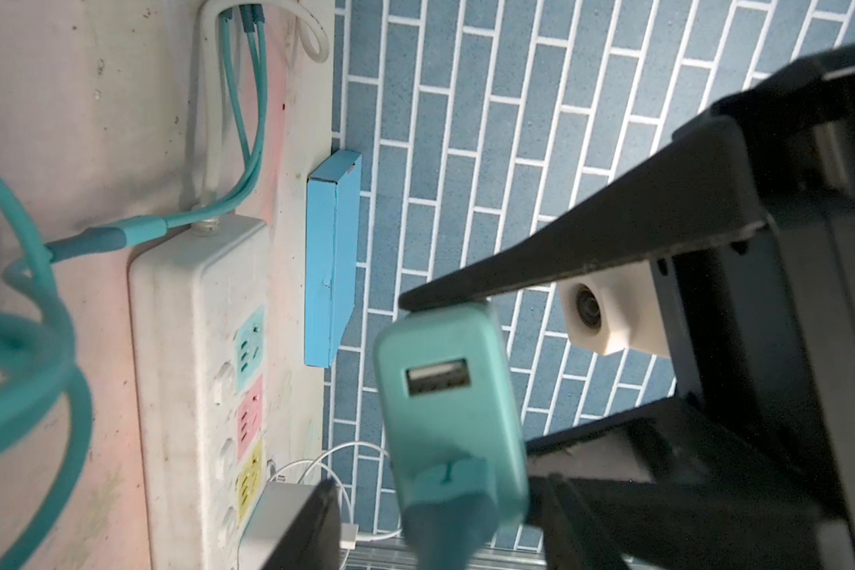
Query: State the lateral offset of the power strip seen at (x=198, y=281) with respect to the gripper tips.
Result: 0.096 metres left.
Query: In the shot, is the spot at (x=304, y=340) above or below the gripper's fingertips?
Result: Above.
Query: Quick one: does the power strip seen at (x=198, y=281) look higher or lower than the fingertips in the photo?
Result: Higher.
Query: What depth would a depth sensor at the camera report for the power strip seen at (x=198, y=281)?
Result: 0.180 metres.
